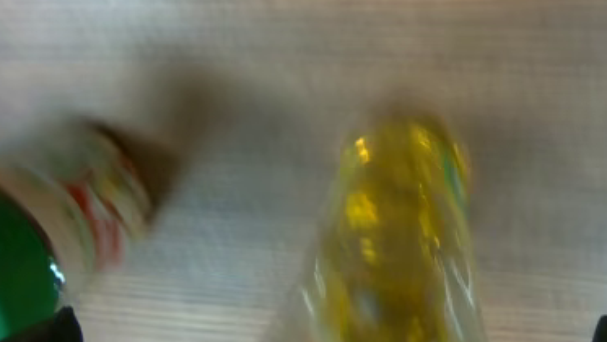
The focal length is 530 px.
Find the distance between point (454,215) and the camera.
About 194 mm.
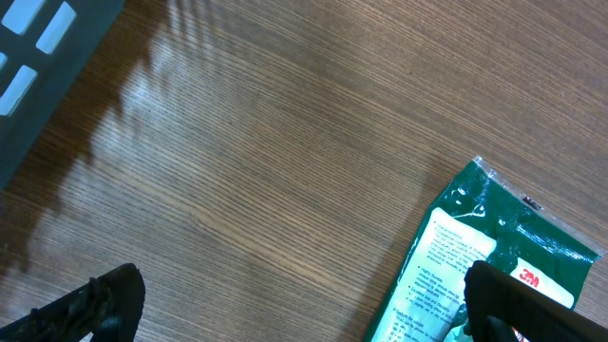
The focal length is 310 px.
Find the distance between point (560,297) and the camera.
About 229 mm.
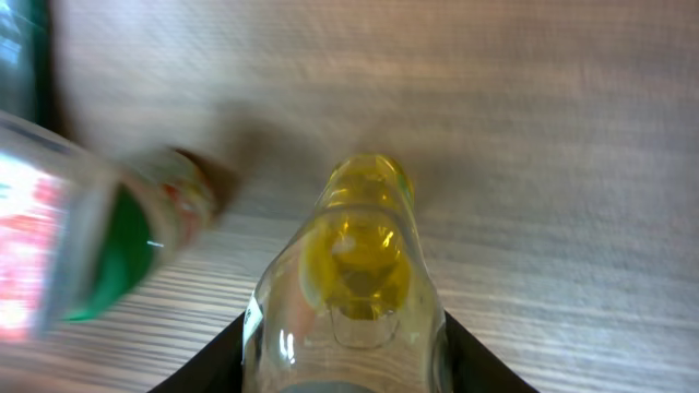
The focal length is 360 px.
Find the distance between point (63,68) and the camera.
About 211 mm.
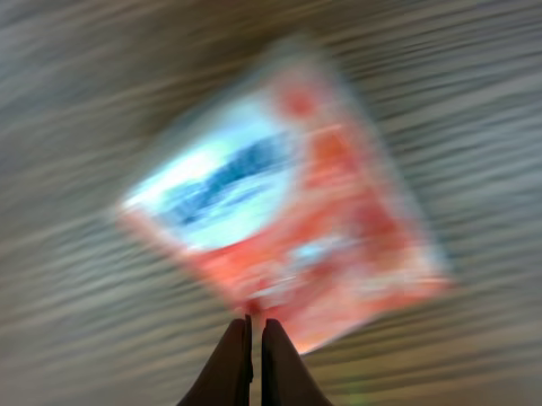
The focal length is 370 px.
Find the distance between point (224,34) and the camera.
About 84 mm.
